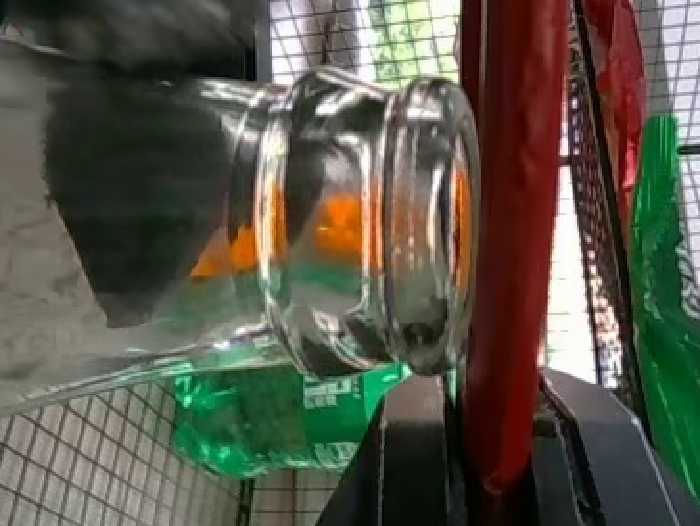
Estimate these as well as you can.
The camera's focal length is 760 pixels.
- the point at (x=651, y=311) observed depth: 206 millimetres
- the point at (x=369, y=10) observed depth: 684 millimetres
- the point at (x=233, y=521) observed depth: 384 millimetres
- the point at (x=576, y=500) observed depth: 65 millimetres
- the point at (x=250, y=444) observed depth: 325 millimetres
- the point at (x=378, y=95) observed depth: 93 millimetres
